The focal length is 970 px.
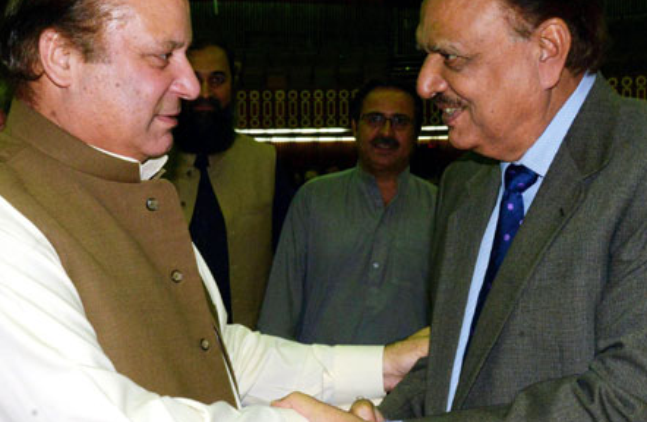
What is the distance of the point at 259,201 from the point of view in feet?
14.0

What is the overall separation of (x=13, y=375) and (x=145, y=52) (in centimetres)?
67

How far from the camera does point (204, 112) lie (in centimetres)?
424

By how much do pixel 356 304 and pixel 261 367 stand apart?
5.38ft

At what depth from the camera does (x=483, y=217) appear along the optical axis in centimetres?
219

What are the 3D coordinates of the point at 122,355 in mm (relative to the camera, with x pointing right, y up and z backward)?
(-351, -252, -1676)

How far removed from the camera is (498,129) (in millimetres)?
2094

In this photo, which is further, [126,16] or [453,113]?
[453,113]

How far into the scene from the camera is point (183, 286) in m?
1.88

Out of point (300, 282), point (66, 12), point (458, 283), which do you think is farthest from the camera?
point (300, 282)

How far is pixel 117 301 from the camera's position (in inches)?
66.7

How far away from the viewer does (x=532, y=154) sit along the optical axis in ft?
6.85

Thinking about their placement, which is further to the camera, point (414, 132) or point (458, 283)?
point (414, 132)

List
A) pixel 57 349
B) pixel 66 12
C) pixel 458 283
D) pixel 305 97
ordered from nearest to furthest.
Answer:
pixel 57 349 < pixel 66 12 < pixel 458 283 < pixel 305 97

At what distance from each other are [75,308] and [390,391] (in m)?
1.15

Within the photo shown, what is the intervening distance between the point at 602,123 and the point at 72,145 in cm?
103

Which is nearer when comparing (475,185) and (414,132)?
(475,185)

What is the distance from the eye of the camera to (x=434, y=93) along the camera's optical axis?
219 centimetres

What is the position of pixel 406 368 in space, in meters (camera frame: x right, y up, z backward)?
(0.22, -0.41, -2.53)

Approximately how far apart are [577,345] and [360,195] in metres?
2.50

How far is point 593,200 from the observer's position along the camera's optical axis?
1.82m

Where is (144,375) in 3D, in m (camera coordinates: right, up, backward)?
(-0.32, -0.29, -1.70)

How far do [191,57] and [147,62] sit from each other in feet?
8.32
